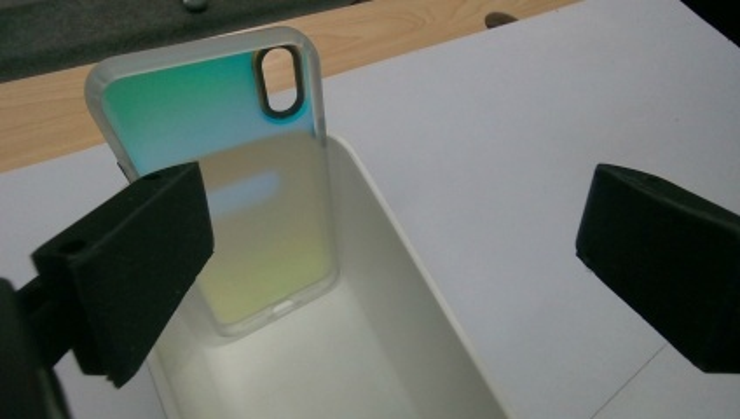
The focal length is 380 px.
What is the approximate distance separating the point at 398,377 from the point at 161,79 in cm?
18.0

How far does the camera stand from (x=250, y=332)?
0.683 feet

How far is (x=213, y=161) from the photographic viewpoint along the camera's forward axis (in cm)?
14.6

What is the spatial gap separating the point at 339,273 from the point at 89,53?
1.256 metres

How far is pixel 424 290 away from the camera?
0.474ft

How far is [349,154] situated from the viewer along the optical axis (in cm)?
16.4

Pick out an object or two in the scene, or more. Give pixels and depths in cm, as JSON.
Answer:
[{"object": "white bin", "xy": [411, 288], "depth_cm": 15.5}, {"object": "phone case", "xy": [227, 175], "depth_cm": 15.5}]

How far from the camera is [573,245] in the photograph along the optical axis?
0.278 m

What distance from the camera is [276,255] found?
0.647 ft

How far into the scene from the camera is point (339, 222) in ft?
0.645

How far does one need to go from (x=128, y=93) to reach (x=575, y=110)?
359 millimetres

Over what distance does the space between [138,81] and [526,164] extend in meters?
0.276

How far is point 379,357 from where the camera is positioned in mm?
212

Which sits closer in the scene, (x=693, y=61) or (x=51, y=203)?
(x=51, y=203)

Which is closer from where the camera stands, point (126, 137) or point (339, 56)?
point (126, 137)

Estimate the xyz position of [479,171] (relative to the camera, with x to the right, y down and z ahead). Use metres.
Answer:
(0.084, -0.029, 0.294)

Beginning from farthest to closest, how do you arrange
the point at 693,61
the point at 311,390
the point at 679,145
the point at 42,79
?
the point at 693,61, the point at 679,145, the point at 42,79, the point at 311,390

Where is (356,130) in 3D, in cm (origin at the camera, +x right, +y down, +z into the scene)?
(-1.0, -6.1, 29.2)
